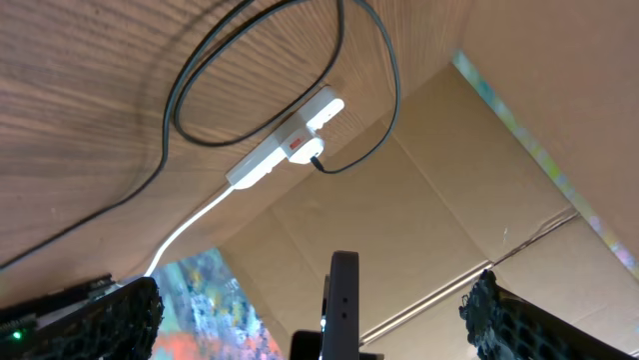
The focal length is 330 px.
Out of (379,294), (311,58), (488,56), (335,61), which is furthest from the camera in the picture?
(379,294)

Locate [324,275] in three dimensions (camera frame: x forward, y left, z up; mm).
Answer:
(853, -12, -249)

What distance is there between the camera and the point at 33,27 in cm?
15.9

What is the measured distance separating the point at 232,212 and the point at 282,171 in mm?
145

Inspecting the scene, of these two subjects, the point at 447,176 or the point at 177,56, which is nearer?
the point at 177,56

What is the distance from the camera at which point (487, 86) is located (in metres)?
0.704

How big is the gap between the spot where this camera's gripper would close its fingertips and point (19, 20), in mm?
188

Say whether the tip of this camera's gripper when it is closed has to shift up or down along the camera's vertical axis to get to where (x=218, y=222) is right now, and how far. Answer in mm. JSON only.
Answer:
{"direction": "down", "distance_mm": 57}

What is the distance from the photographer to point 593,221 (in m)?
0.673

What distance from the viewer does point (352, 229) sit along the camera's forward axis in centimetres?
83.0

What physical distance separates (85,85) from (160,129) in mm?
89

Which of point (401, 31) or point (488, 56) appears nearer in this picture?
point (401, 31)

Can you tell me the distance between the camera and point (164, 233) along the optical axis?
1.784ft

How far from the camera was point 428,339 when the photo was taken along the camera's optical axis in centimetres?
78.1

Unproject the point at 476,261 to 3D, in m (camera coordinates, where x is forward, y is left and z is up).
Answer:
(0.750, -0.363, -0.188)

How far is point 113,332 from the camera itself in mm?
75

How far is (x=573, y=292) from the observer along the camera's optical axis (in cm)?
69.6

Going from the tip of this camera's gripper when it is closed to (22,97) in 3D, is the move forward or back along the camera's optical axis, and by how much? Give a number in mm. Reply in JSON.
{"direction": "forward", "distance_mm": 90}

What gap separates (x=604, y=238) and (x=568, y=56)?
1.548 feet

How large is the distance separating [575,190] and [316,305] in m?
0.649

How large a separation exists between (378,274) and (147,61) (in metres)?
0.722

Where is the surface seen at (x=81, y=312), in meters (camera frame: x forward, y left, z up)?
(0.071, 0.053, -0.029)

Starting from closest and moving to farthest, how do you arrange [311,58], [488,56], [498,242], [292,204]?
[311,58]
[488,56]
[498,242]
[292,204]

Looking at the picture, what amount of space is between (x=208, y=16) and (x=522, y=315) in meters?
0.237

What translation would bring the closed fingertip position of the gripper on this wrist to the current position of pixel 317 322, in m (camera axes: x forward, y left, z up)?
(0.764, 0.008, -0.342)

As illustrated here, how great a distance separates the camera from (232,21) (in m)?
0.236

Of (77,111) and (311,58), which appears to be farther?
(311,58)
